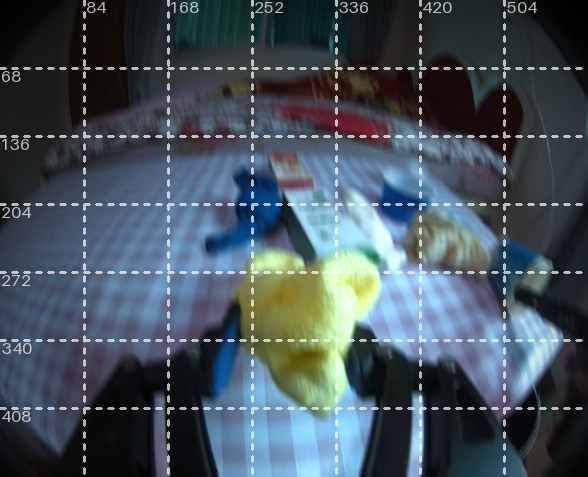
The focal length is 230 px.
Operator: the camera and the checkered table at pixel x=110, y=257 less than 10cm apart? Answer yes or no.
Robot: No
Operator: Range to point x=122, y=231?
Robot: 22.9cm
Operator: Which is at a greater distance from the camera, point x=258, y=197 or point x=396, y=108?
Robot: Point x=396, y=108
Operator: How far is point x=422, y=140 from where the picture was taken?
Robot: 52.4cm
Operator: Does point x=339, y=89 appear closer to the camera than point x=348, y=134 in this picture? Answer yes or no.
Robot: No
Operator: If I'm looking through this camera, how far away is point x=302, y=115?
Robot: 48.1cm
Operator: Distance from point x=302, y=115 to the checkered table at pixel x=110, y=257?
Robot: 50.3cm
